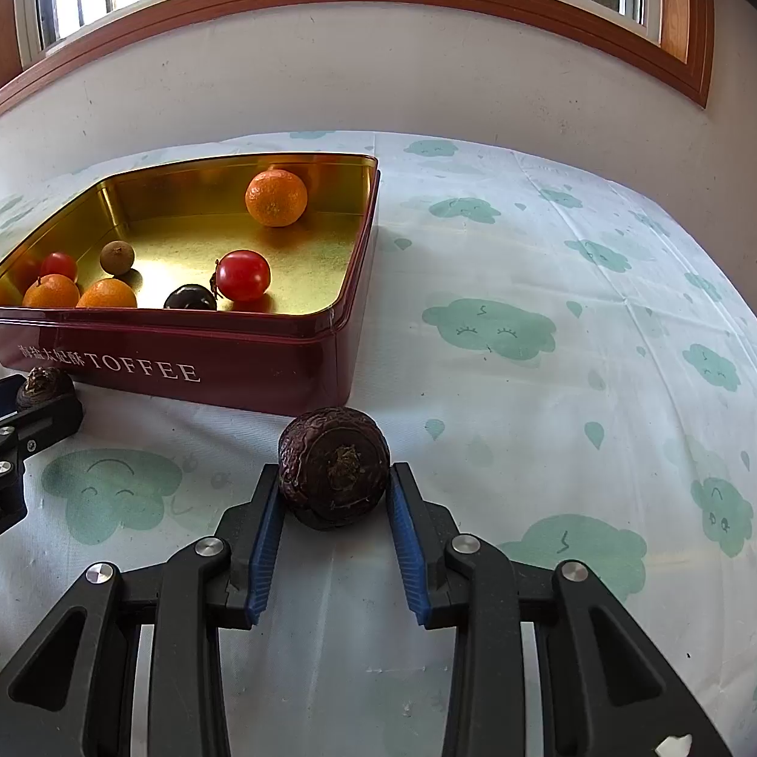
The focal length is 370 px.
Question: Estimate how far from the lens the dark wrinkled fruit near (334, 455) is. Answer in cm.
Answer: 10.7 cm.

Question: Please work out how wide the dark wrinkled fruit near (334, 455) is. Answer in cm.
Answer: 3.3 cm.

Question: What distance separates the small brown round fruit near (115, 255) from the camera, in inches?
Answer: 8.1 in.

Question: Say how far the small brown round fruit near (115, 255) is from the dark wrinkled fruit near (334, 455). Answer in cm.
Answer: 20.4 cm.

